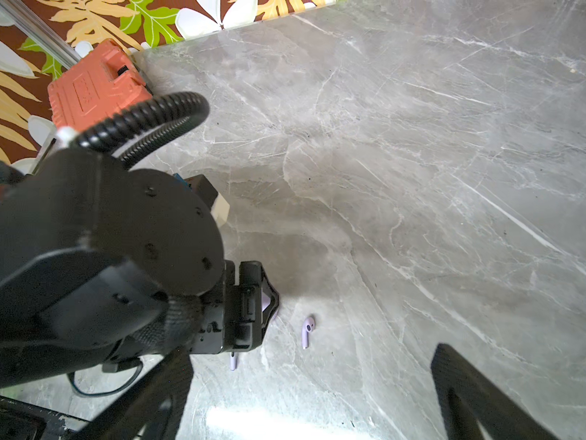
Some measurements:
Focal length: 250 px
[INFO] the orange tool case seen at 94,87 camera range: 54.1 cm
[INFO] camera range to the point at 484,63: 34.5 cm
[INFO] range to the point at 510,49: 34.1 cm
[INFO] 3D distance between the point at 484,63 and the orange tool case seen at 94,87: 72.5 cm
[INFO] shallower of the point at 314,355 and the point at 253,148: the point at 314,355
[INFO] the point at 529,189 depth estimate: 27.1 cm
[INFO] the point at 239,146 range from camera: 43.5 cm
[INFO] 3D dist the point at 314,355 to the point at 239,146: 32.7 cm
